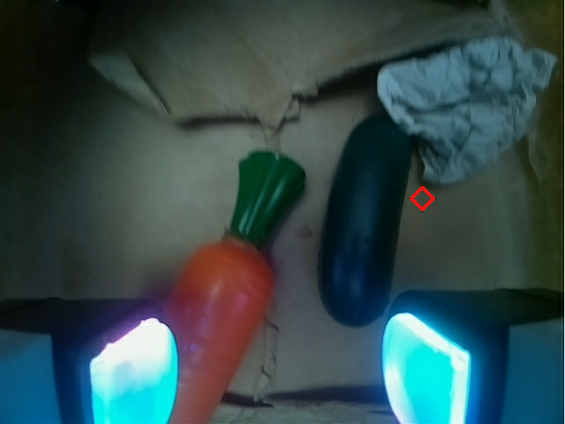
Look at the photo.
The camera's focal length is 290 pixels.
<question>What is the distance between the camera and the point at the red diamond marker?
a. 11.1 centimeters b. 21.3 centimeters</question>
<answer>a.</answer>
